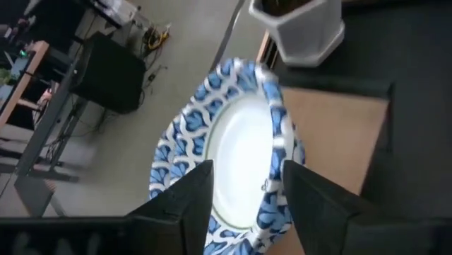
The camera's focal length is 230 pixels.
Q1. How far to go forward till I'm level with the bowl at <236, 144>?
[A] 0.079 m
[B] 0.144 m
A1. B

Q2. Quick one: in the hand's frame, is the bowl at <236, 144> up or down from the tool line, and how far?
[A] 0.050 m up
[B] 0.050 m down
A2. B

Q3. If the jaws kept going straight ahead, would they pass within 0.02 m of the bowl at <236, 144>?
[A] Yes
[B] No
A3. B

